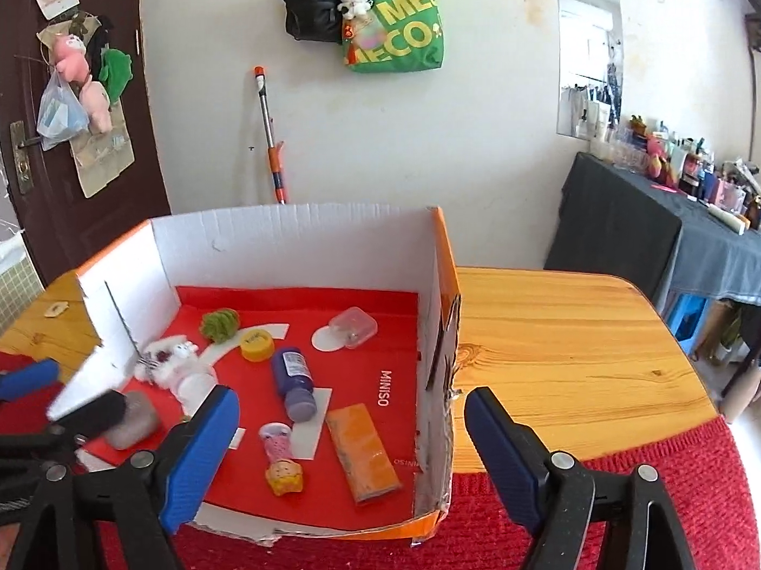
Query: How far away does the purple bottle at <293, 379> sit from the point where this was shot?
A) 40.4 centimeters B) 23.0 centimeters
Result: B
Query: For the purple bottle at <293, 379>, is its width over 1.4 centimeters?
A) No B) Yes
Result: B
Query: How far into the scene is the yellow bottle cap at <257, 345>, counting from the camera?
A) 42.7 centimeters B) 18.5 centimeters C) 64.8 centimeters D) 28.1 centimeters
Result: D
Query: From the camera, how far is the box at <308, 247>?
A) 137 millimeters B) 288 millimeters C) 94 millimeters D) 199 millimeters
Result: B
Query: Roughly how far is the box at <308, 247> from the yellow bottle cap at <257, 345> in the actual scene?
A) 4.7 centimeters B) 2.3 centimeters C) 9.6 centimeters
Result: C
